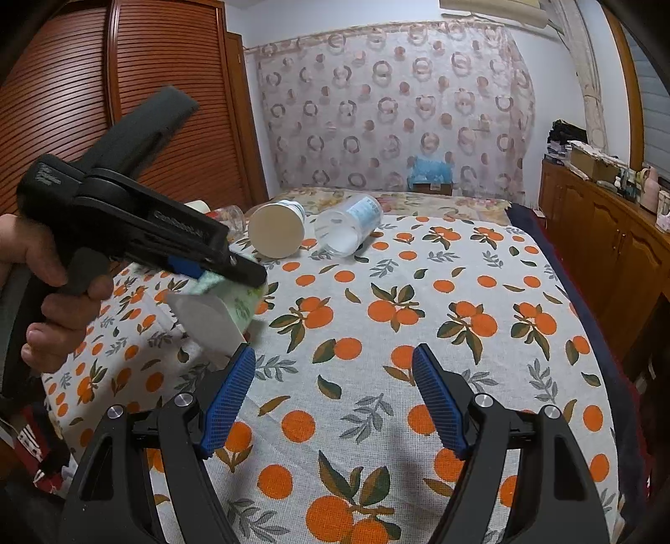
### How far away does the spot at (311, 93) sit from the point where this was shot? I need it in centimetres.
About 175.1 cm

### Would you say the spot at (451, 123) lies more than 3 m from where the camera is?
No

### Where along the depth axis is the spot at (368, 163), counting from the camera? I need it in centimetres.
About 199.2 cm

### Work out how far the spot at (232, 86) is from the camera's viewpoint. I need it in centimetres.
About 104.3 cm

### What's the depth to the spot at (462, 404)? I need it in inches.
About 2.8 in

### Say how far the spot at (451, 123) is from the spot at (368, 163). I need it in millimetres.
About 783 mm

